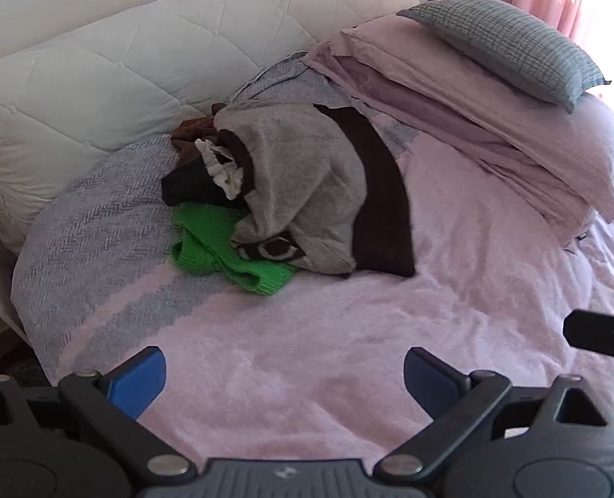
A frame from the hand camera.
Range to the green knit garment? I need it in m. Roughly is fine. Number only. -> 0.52
Is there a grey checked pillow in view? -> Yes
